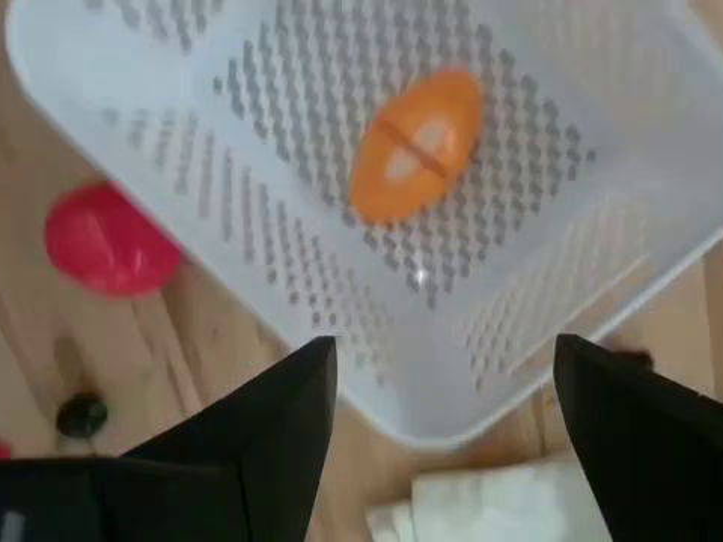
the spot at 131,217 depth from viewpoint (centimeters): 21.7
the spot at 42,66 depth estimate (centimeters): 15.7
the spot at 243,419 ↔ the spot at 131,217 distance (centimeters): 17.5
